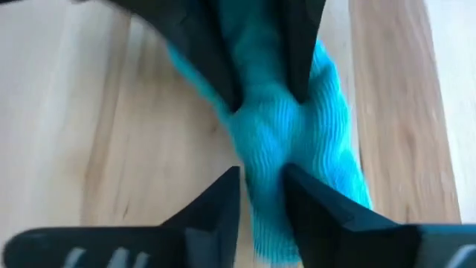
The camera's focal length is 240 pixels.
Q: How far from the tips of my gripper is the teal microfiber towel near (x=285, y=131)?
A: That's about 23mm.
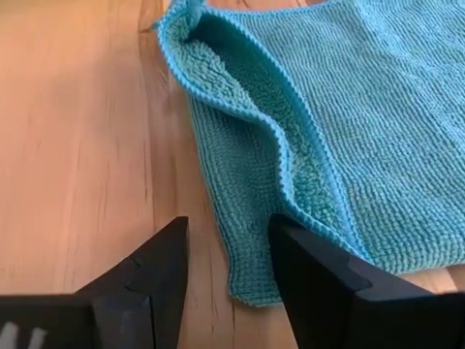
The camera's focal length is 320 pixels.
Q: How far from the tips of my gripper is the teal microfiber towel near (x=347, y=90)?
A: That's about 83mm.
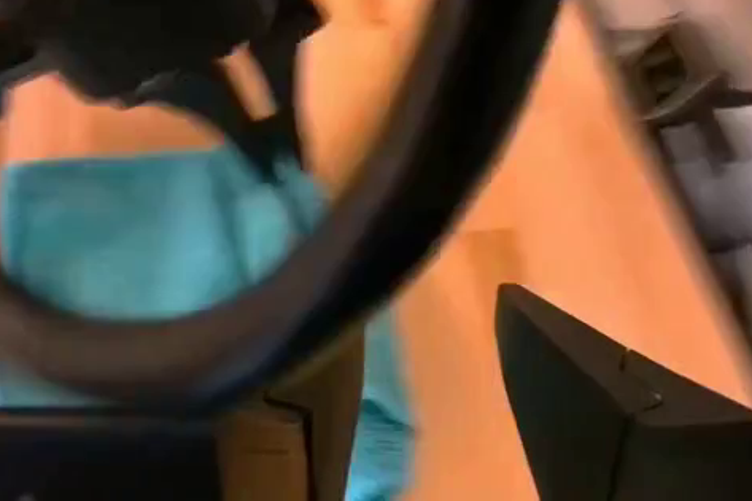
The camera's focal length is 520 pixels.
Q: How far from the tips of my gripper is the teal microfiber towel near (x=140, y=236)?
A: That's about 139mm.
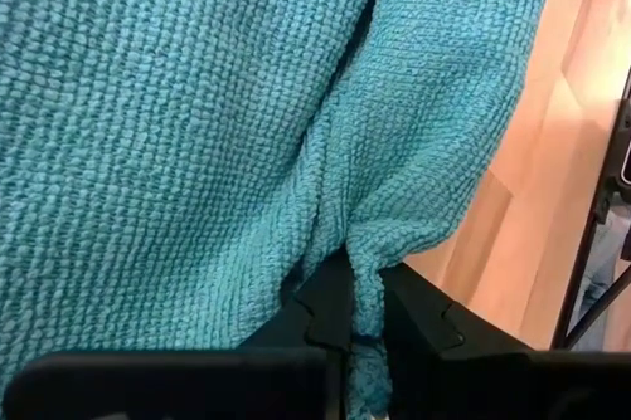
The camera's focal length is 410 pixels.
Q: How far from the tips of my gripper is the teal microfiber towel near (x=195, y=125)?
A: That's about 57mm.
